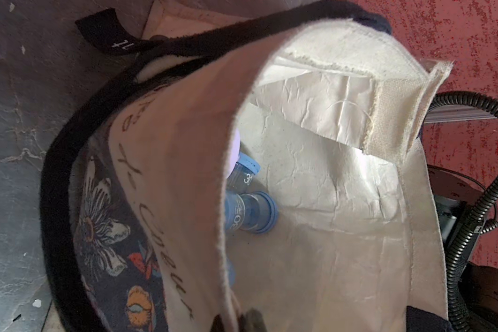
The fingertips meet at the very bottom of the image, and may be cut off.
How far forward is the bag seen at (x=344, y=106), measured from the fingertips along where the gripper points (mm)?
162
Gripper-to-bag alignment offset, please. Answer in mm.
right: 82 / up: 8
